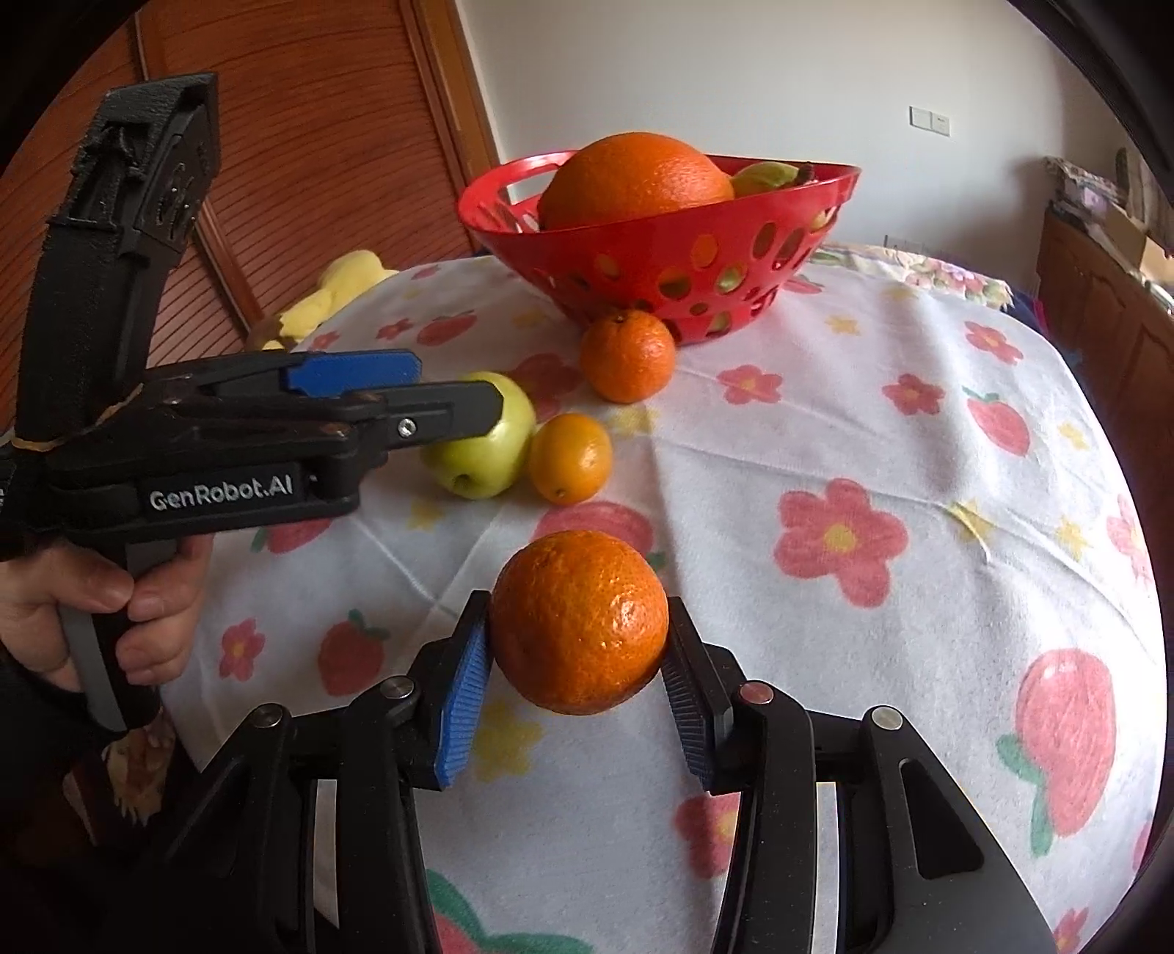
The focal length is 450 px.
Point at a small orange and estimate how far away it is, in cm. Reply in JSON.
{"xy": [577, 604], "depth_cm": 9.1}
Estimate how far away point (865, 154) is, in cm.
113.0
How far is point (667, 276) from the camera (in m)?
0.176
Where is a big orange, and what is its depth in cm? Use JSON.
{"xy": [621, 177], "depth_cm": 15.0}
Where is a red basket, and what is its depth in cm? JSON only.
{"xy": [706, 266], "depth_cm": 17.0}
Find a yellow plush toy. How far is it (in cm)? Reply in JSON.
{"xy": [348, 276], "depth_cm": 59.2}
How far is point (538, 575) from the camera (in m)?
0.097
